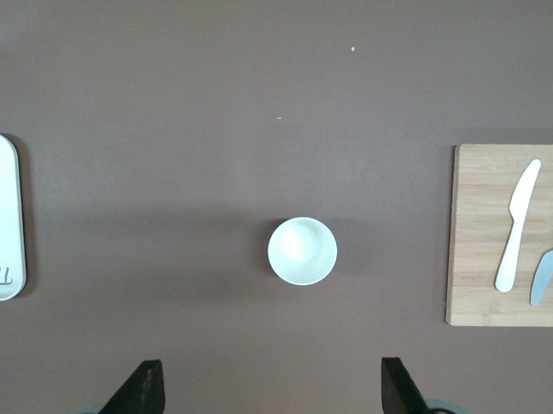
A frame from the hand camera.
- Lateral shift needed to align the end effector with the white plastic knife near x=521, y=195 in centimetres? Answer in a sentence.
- The TCP must translate sideways to align with the white plastic knife near x=521, y=195, by 29.9cm right.
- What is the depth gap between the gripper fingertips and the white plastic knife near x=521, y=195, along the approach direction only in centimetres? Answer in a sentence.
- The remaining forward travel before the fingers are even with the white plastic knife near x=521, y=195 is 30.7cm.
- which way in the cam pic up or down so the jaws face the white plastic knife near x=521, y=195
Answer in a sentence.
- In the wrist camera frame, the gripper points at the white plastic knife near x=521, y=195 by going up.
